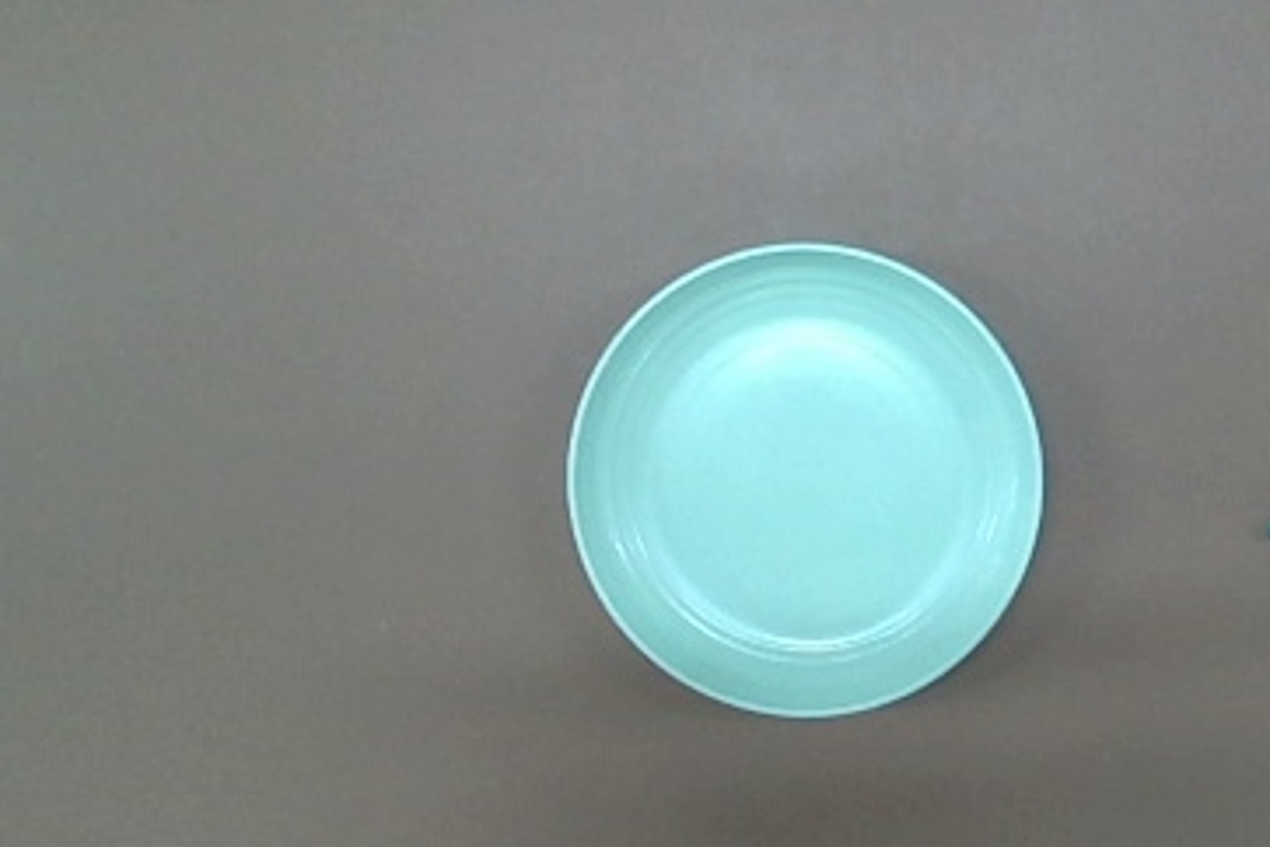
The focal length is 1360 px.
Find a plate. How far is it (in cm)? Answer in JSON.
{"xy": [806, 463], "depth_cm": 58.1}
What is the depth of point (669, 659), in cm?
57.0
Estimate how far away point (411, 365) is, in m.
0.590
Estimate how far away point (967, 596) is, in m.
0.569
